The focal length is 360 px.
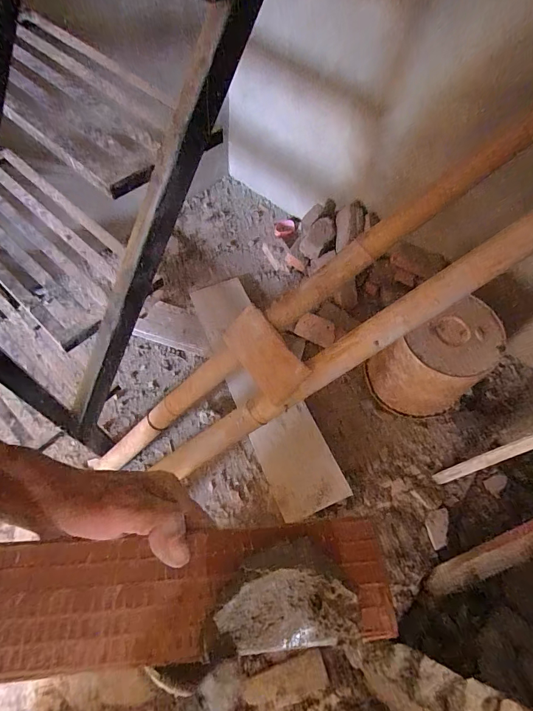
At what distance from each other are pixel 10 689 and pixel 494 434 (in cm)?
147.0

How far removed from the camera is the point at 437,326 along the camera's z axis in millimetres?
979

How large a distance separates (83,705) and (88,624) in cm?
94.0

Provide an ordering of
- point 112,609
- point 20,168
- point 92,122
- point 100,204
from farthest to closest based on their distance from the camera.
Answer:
point 100,204, point 20,168, point 92,122, point 112,609

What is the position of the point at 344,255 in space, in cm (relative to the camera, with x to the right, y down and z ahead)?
(15.4, -19.8, 72.1)

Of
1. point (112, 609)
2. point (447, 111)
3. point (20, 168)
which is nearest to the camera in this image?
point (112, 609)

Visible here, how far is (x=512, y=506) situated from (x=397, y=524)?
387 millimetres

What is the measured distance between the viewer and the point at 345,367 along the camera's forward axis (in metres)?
0.69

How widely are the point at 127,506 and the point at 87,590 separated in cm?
5.3

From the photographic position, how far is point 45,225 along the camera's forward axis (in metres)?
0.87

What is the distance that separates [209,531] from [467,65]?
1.51 meters

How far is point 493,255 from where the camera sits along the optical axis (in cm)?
60.1

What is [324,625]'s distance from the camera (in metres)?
0.22

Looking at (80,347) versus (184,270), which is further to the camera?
(184,270)

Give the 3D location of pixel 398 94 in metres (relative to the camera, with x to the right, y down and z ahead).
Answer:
(0.441, -0.868, 1.212)

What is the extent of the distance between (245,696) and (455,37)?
182.3 cm

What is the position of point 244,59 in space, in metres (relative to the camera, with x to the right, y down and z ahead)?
(-0.068, -0.902, 1.112)

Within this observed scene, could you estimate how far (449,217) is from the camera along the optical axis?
1.27 m

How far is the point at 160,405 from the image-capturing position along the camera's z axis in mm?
902

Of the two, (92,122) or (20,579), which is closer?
(20,579)

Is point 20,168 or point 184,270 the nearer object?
point 20,168

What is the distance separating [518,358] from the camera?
4.211 feet

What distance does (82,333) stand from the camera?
0.76 m
